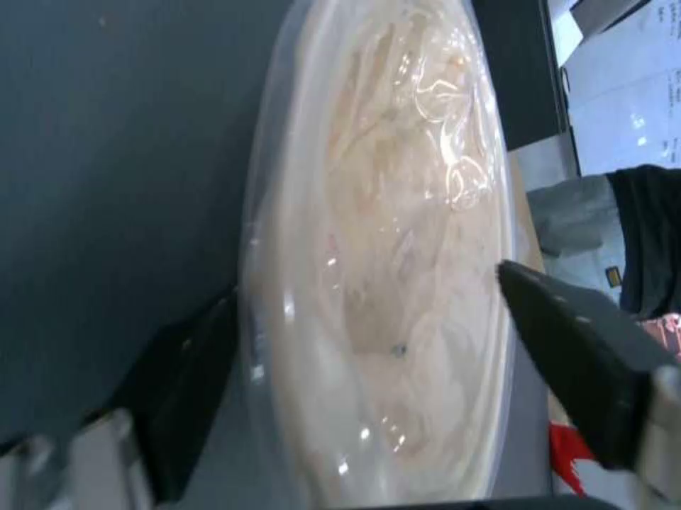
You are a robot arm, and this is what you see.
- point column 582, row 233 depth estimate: 1043 mm
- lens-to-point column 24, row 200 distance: 78 mm
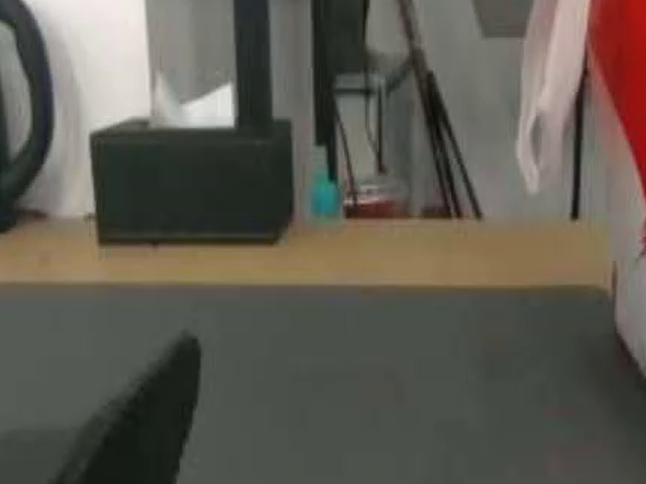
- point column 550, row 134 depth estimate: 377 mm
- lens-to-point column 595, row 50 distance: 395 mm
